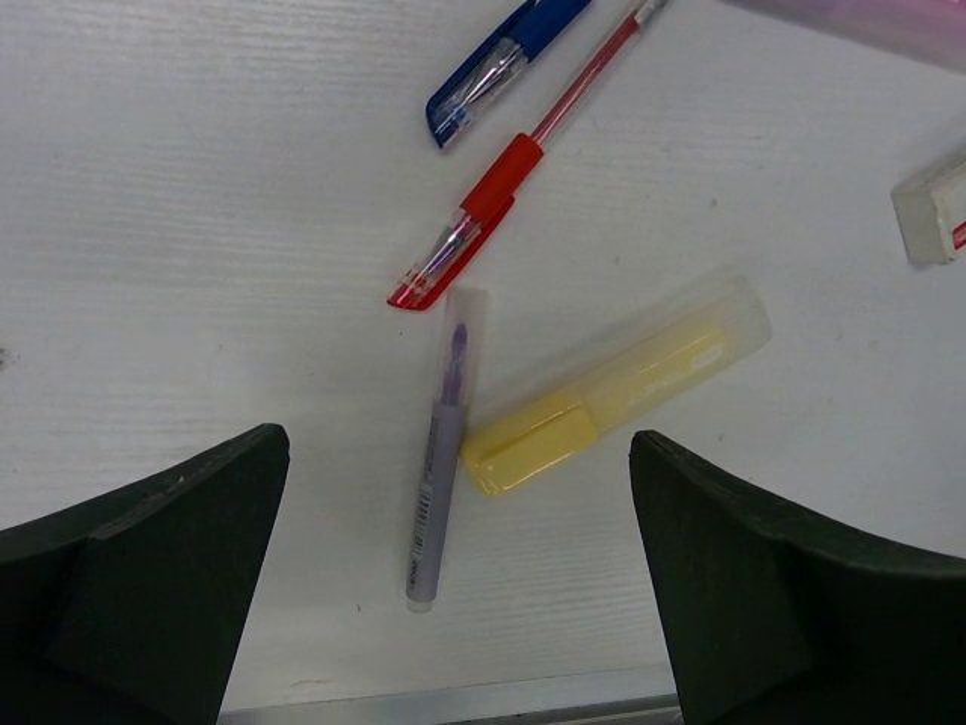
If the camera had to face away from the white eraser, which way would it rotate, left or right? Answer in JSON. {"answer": "left"}
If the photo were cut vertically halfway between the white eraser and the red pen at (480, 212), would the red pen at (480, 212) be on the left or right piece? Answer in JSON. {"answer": "left"}
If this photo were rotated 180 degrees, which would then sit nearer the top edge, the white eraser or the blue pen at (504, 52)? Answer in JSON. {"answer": "the white eraser"}
